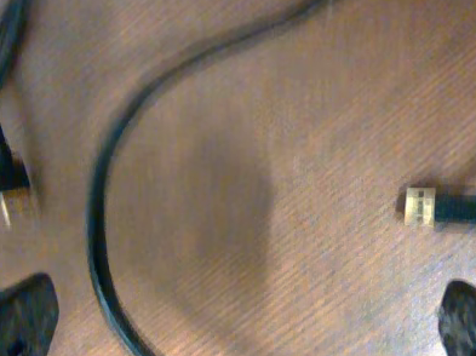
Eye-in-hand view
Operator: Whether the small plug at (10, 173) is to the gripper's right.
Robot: no
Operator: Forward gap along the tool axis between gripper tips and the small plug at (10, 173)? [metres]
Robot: 0.099 metres
